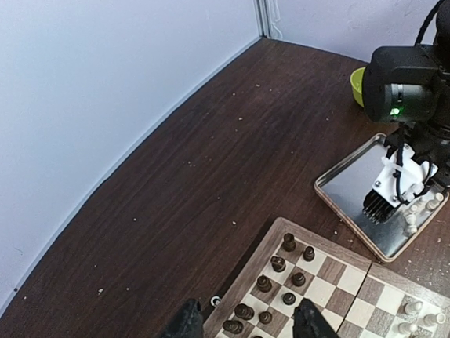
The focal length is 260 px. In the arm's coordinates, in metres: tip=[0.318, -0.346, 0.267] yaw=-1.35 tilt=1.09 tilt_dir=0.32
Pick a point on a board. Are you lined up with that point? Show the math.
Board: at (361, 296)
Spot straight below the gripper: (282, 335)
Error right in the image ~ 0.099 m
Error up in the image ~ 0.038 m
Image right, in the arm's axes = (cos(yaw), sin(yaw)) = (cos(-1.35), sin(-1.35)) = (0.219, -0.976)
Image up, in the arm's axes = (-sin(yaw), cos(yaw)) = (0.976, 0.219)
Move = error right * image right + error up * image up = 0.099 * (0.219, -0.976) + 0.038 * (0.976, 0.219) = (0.059, -0.088) m
Goal = tip + move = (0.318, -0.346) + (0.059, -0.088) = (0.377, -0.434) m
Length of the move = sqrt(0.059**2 + (-0.088)**2) = 0.106 m
Lined up (within 0.02 m)? 0.106 >= 0.02, so no
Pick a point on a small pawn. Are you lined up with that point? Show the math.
Small pawn: at (413, 307)
Spot straight below the gripper: (282, 335)
Error right in the image ~ 0.164 m
Error up in the image ~ 0.010 m
Image right, in the arm's axes = (cos(yaw), sin(yaw)) = (cos(-1.35), sin(-1.35)) = (0.219, -0.976)
Image up, in the arm's axes = (-sin(yaw), cos(yaw)) = (0.976, 0.219)
Move = error right * image right + error up * image up = 0.164 * (0.219, -0.976) + 0.010 * (0.976, 0.219) = (0.046, -0.158) m
Goal = tip + move = (0.318, -0.346) + (0.046, -0.158) = (0.364, -0.504) m
Length of the move = sqrt(0.046**2 + (-0.158)**2) = 0.165 m
Lined up (within 0.02 m)? 0.165 >= 0.02, so no
